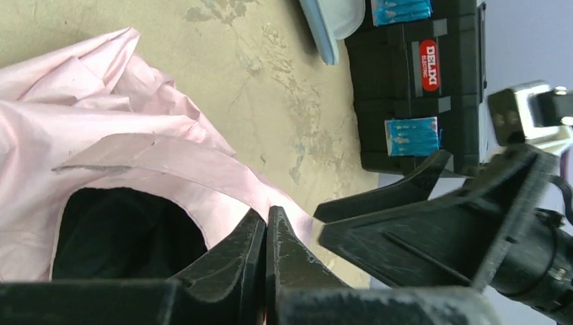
Estimate depth: the point at (403, 222). In inches, please. Round it. Digits only.
Answer:
8
Depth to the point at (229, 36), please. In inches, please. Round it. Digits only.
Answer:
15
I'd like the distance from the camera to the point at (397, 121). In inches, please. Round it. Digits only.
Answer:
24
I'm wondering how far the point at (448, 143) is from the point at (229, 36). In inches, please. Round it. Digits only.
Answer:
16
Depth reading at the point at (448, 143) (inches)? Round it. Digits only.
Answer:
24
Let me know the depth of the point at (448, 228). In inches, please. Round it. Digits only.
Answer:
8
How far off is the point at (409, 109) from whoever took this picture (inches)? Round it. Digits only.
Answer:
23
How far is the point at (409, 109) to the point at (448, 228) (inches)? Round it. Digits only.
Answer:
17
